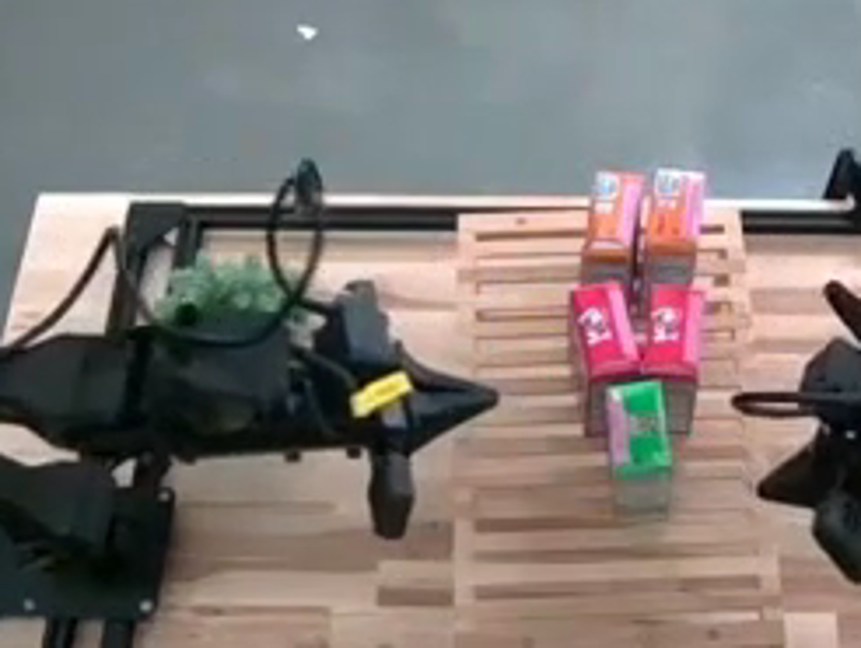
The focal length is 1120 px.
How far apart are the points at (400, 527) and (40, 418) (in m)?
0.23
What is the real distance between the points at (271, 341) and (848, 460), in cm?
37.4
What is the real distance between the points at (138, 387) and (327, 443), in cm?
12.1
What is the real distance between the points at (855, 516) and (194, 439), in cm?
41.6
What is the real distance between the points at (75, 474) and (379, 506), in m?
0.36
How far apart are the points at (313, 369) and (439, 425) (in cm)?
9.9
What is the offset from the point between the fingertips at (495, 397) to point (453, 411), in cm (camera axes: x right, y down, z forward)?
-2.7, 1.0, -2.6
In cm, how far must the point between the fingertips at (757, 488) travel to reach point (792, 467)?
4.0
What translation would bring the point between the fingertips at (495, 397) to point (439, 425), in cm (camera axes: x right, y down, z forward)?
-3.8, 1.9, -1.5
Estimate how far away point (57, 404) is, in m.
0.68
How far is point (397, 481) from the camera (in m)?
0.69
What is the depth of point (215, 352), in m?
0.63
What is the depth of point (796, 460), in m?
0.78
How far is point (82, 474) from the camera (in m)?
0.91
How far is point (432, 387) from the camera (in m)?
0.77
